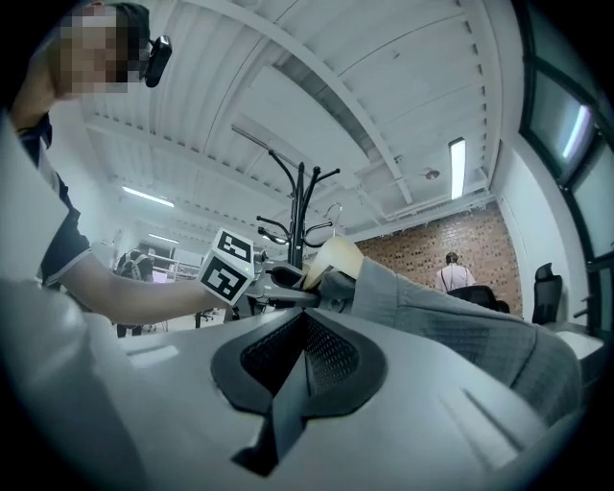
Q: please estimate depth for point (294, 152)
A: 146 cm
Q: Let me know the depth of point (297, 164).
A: 162 cm
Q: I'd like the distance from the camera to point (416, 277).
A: 230 cm
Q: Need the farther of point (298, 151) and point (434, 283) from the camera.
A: Point (434, 283)
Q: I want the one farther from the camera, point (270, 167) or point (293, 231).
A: Point (270, 167)
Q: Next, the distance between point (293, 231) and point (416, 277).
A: 290 cm
